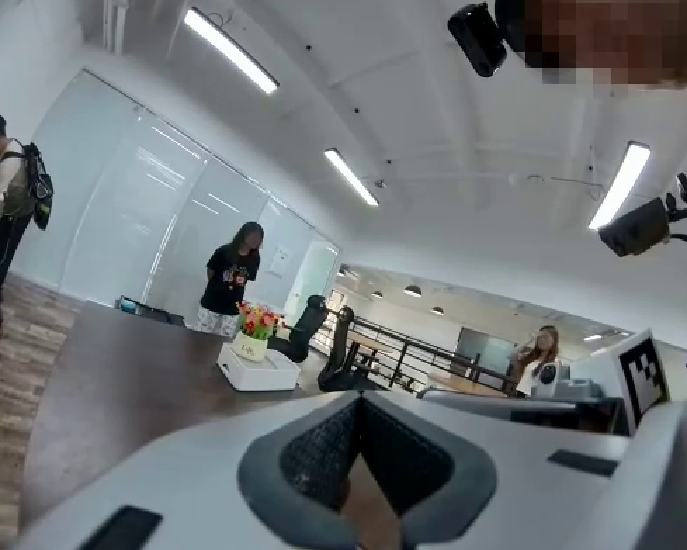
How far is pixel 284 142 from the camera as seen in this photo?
3.076 meters

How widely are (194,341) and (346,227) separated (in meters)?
4.005

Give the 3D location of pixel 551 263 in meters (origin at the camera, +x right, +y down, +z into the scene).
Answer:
(3.067, -0.221, 2.334)

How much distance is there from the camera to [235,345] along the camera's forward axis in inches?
26.51

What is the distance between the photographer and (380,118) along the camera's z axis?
8.394ft

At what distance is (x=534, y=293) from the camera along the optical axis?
7.773 ft

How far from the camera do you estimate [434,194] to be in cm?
348.1

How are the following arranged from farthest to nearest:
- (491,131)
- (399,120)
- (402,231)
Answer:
(402,231) → (399,120) → (491,131)

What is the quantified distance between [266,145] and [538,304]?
460.2cm

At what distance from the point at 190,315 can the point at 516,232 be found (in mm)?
5037

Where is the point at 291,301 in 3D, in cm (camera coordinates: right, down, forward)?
(-96.9, 49.0, 387.5)

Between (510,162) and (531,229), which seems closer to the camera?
(510,162)

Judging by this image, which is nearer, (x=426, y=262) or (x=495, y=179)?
(x=495, y=179)

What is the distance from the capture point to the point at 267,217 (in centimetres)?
320.0

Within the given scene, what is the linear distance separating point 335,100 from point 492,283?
3.401 m

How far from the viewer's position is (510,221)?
2.852 meters

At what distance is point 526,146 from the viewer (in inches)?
73.55

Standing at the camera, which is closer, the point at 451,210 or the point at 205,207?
the point at 205,207

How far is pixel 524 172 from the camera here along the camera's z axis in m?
2.179

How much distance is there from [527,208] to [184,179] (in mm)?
4926

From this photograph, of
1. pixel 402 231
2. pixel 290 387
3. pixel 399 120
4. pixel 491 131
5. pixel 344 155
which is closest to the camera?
pixel 290 387

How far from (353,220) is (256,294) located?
8.507 ft

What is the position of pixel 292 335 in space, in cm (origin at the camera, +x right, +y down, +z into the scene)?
(-54.5, 64.0, 218.3)
